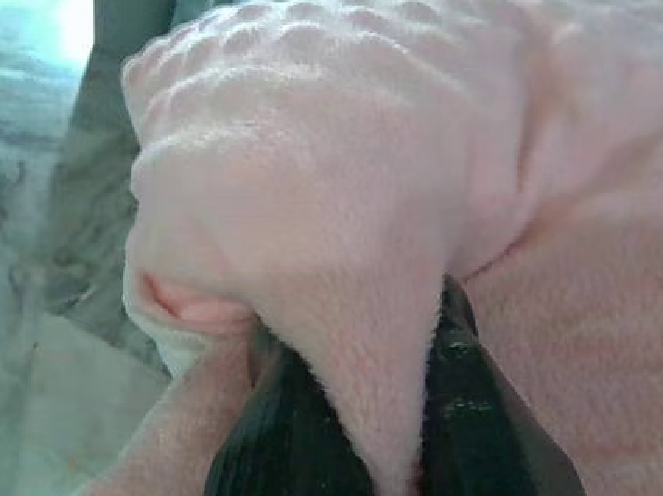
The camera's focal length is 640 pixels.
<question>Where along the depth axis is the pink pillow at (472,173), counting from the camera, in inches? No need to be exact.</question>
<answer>About 4in.</answer>
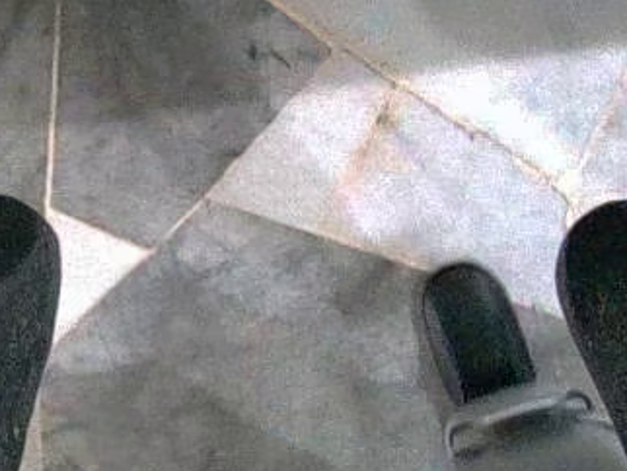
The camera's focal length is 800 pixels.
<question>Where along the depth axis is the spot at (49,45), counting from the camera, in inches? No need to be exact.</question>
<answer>About 26in.</answer>
